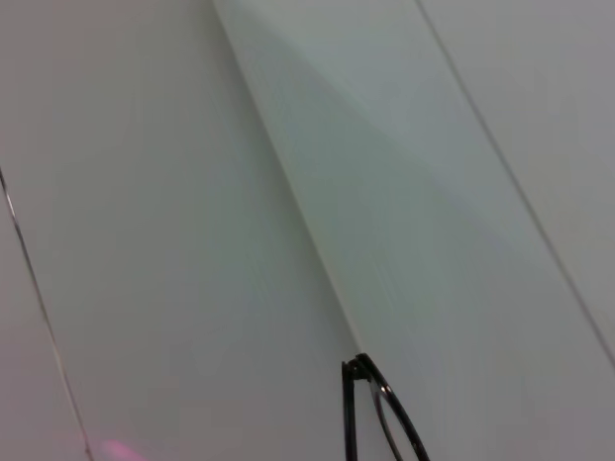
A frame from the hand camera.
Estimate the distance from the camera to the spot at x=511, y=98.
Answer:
47.4 centimeters
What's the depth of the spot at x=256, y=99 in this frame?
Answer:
84.3 centimeters
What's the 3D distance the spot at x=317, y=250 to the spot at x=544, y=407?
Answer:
36.7 centimeters
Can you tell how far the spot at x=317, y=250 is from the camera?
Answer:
82.4 centimeters
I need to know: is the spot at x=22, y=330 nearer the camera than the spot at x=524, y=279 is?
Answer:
Nope
